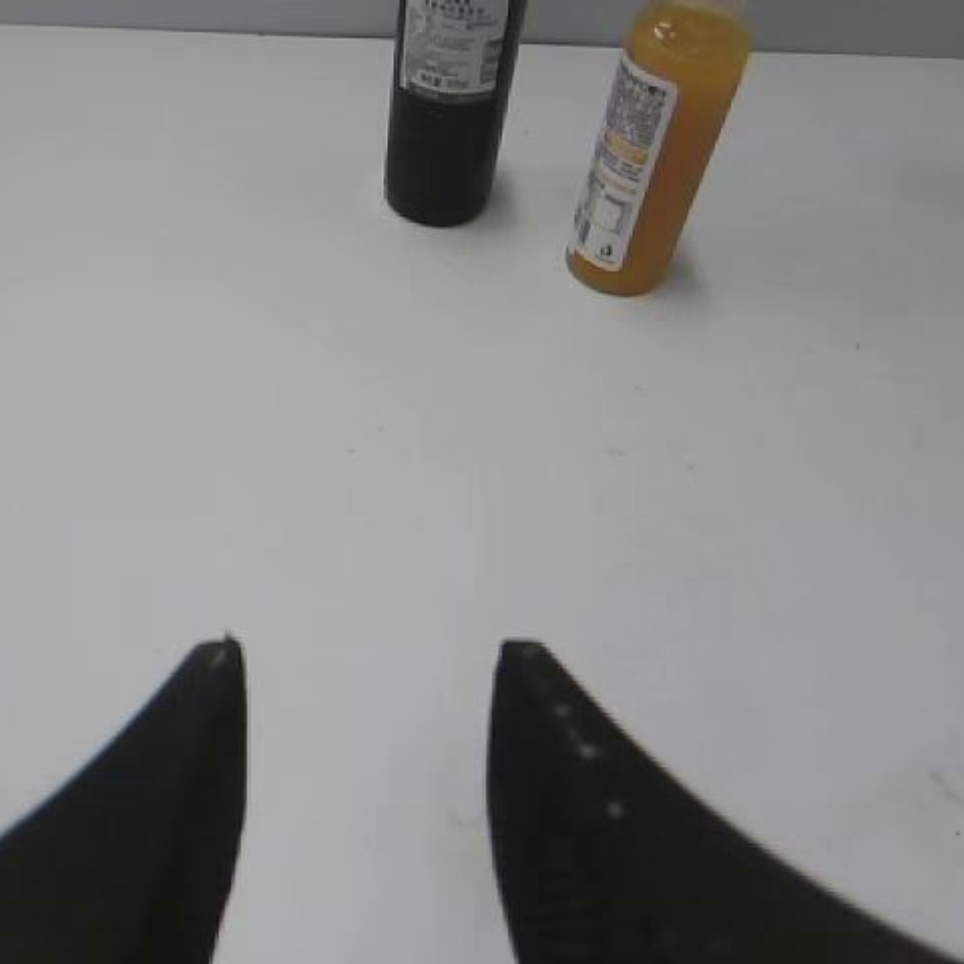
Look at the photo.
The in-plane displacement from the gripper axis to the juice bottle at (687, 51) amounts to 0.137 meters right and 0.085 meters up.
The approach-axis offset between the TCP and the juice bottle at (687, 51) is 0.351 meters.
